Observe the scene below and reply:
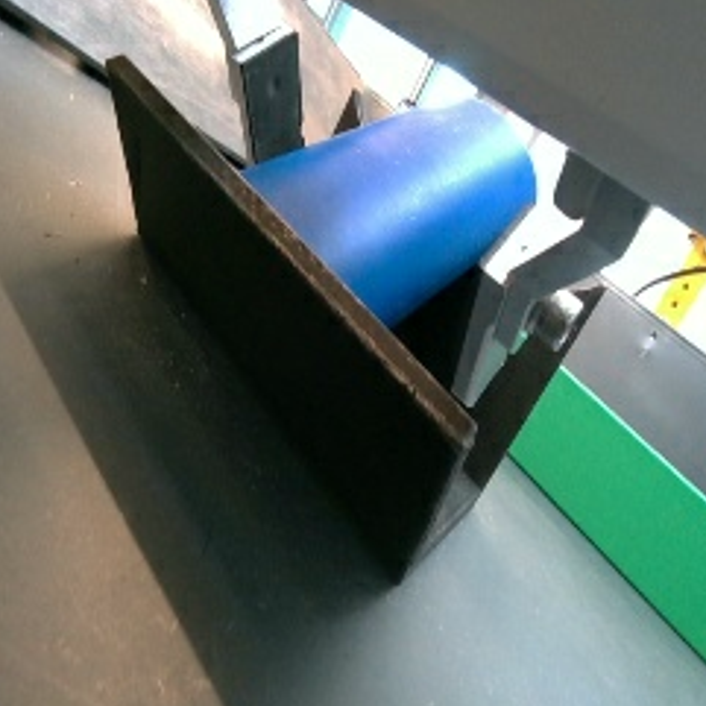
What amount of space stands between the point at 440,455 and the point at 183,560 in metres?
0.044

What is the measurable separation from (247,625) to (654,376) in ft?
1.868

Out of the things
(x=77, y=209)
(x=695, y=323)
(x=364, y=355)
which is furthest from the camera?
(x=695, y=323)

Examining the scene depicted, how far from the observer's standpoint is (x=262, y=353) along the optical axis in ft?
0.370

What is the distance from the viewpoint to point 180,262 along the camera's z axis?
0.131 meters

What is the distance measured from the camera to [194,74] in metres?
0.350

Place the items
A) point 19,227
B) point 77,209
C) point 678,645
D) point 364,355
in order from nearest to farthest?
1. point 364,355
2. point 19,227
3. point 77,209
4. point 678,645

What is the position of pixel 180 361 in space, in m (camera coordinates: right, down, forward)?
(-0.043, 0.002, 0.113)

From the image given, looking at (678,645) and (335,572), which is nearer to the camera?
(335,572)

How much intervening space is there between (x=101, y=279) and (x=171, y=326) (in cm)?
1.9

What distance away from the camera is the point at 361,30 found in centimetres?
266.9

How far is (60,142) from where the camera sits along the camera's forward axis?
0.166m

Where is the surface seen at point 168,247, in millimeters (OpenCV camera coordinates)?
(-55, -23, 134)

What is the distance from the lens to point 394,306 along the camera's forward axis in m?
0.124

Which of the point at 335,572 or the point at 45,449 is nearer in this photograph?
the point at 45,449

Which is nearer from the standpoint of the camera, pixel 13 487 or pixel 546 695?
pixel 13 487

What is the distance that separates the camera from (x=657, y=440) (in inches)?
19.90

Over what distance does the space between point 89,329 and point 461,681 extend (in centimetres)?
9.8

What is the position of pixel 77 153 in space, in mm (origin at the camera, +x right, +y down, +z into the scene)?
(-105, -57, 170)

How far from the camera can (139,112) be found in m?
0.116

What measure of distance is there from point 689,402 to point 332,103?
1.593ft

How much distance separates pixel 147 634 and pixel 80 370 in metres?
0.045

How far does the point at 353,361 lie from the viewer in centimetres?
8.6
